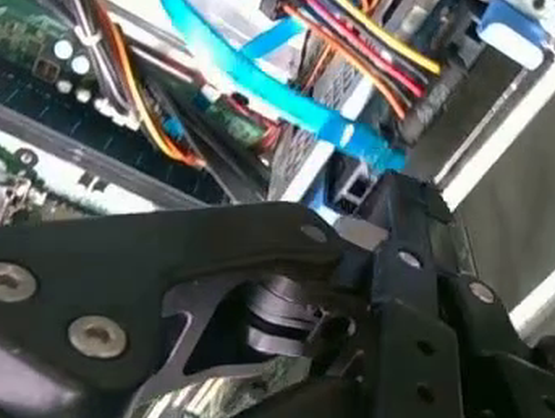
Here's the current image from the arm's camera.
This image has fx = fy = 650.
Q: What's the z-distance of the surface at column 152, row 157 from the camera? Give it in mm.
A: I'd estimate 329 mm.
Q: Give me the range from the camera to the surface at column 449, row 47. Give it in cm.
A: That's 16.6 cm.
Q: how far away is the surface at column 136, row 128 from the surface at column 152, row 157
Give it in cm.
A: About 1.8 cm apart.
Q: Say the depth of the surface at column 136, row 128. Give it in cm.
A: It's roughly 31.8 cm from the lens.
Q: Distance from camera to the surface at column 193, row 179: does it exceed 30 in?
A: no
